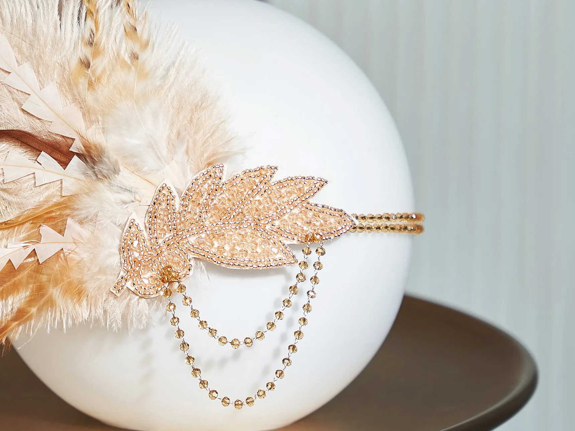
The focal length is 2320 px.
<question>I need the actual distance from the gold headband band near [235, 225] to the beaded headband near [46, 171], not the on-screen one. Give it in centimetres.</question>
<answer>around 7.9 cm</answer>
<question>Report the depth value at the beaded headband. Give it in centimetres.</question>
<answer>around 93.6 cm</answer>
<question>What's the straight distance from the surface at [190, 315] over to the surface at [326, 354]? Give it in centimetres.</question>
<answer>around 6.2 cm</answer>
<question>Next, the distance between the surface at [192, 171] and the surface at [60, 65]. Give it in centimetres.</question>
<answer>around 7.0 cm</answer>
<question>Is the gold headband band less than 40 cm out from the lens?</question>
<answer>no</answer>
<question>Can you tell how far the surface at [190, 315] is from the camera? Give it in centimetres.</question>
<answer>around 93.2 cm</answer>
